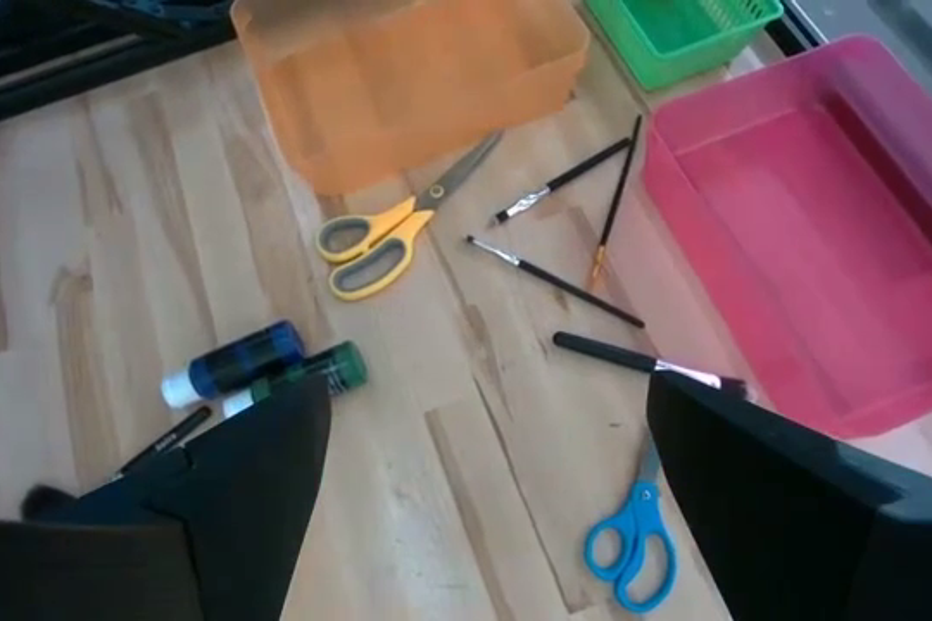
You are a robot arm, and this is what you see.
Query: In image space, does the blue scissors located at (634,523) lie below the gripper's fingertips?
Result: yes
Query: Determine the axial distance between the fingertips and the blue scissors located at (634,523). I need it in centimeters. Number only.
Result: 19.8
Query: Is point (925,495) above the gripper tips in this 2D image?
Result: no
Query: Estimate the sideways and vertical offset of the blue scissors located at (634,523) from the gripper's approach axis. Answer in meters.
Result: right 0.110; down 0.207
